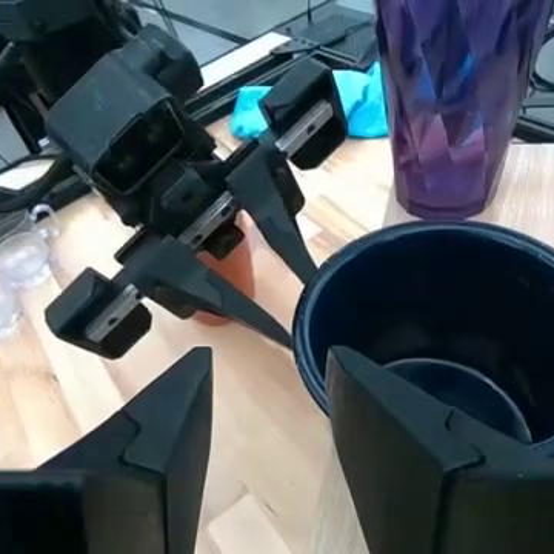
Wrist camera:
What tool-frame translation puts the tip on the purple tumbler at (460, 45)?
right by 97 mm, then up by 77 mm, then forward by 161 mm
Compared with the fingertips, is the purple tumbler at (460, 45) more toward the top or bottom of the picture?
top
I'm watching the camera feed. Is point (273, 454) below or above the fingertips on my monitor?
below
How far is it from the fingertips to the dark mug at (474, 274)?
123 mm
